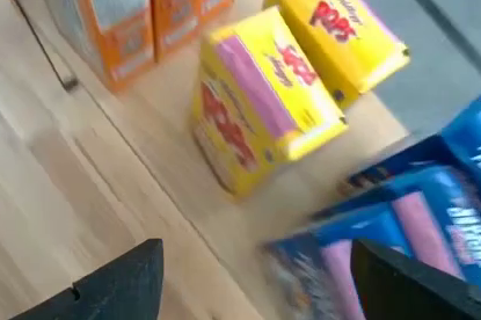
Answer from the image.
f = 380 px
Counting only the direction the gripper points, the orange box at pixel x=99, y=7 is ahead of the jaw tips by 124 millimetres.
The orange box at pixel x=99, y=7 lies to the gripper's left.
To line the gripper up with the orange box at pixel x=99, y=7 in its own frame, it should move 79 millimetres to the left and 76 millimetres up.
